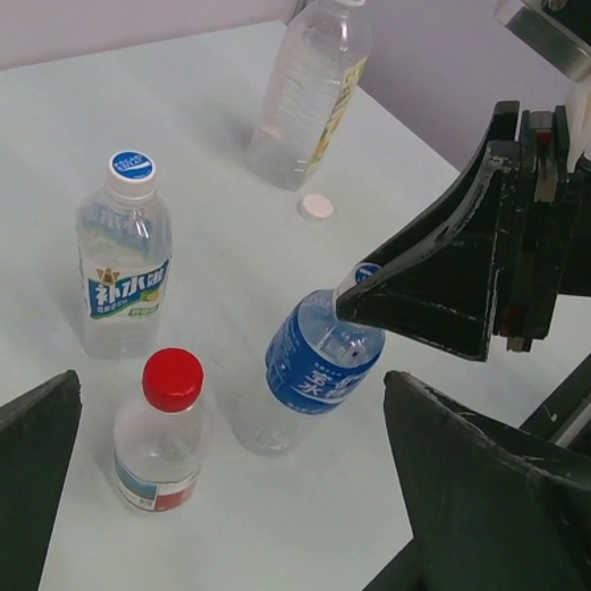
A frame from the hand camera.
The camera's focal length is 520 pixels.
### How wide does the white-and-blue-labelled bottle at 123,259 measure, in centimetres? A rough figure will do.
A gripper closing on the white-and-blue-labelled bottle at 123,259 needs an opening of about 6 centimetres.

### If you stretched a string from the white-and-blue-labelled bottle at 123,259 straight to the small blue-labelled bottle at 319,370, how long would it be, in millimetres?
The direct distance between the white-and-blue-labelled bottle at 123,259 and the small blue-labelled bottle at 319,370 works out to 148 millimetres.

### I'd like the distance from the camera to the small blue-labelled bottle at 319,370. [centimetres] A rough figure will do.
The small blue-labelled bottle at 319,370 appears at a camera distance of 33 centimetres.

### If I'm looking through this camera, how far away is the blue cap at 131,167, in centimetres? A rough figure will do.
From the viewpoint of this photo, the blue cap at 131,167 is 32 centimetres away.

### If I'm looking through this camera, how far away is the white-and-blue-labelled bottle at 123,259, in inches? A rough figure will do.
The camera sees the white-and-blue-labelled bottle at 123,259 at a depth of 14 inches.

